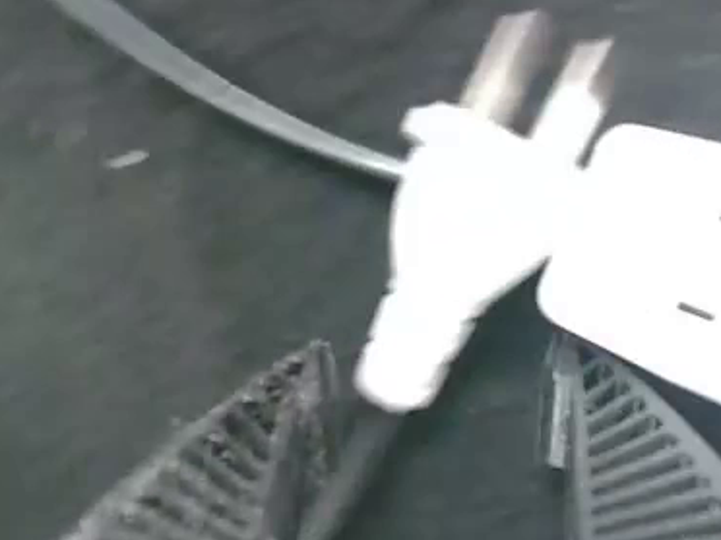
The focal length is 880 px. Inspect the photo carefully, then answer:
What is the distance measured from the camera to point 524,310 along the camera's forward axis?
0.412 ft

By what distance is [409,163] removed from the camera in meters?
0.123

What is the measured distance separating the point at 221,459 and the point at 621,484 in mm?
46

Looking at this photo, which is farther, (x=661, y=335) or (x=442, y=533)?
(x=442, y=533)

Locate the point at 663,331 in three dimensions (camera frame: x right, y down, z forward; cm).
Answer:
(3.7, 0.8, 10.7)

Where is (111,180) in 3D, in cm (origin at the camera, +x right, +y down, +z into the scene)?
(-3.9, -1.4, 14.1)

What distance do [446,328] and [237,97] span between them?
1.93 inches

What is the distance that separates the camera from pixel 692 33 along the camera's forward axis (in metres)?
0.122

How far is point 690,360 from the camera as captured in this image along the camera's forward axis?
0.343 ft

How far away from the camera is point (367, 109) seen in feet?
0.433

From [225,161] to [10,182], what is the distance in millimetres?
36

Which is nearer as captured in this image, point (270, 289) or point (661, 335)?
point (661, 335)

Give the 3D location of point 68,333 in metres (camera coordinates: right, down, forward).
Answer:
(-0.046, 0.010, 0.142)

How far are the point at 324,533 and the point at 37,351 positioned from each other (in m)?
0.054

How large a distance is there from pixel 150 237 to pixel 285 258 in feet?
0.073

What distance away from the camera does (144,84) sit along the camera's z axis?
14.1cm

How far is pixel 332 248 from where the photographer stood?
0.435ft

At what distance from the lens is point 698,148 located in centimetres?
10.6

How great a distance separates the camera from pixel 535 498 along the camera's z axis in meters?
0.125
